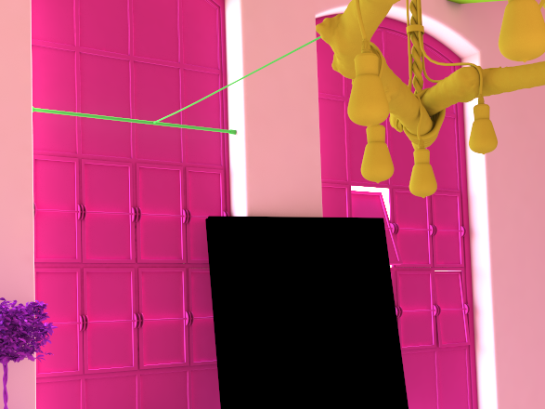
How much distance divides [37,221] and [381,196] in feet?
7.97

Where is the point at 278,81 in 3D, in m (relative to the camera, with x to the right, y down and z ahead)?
(0.04, -0.75, 5.12)

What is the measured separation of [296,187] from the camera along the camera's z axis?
5095mm

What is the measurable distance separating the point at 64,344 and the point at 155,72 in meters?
1.64

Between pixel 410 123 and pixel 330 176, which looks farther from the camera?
pixel 330 176

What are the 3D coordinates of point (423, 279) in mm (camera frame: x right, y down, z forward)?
(1089, 537, 5848)

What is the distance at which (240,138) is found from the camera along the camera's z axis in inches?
196

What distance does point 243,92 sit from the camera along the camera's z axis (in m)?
4.99

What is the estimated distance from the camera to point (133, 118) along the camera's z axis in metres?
4.81

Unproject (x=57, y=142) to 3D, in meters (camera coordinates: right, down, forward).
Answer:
(-1.15, -0.33, 4.57)

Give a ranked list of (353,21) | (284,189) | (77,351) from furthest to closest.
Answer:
(284,189), (77,351), (353,21)

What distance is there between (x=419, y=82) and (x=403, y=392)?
2.30 m

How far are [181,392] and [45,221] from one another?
4.03 ft

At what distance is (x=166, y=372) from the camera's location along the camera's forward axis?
472cm

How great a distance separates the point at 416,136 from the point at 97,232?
214 cm

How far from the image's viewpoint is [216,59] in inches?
203

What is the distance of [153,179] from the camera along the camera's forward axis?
15.9 feet

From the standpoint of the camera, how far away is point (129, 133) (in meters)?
4.80

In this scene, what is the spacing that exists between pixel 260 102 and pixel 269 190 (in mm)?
530

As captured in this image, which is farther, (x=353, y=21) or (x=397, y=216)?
(x=397, y=216)

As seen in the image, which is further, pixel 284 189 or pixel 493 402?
pixel 493 402

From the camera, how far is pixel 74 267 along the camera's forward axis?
4.52 meters

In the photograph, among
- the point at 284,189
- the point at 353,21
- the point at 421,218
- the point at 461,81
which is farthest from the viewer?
the point at 421,218
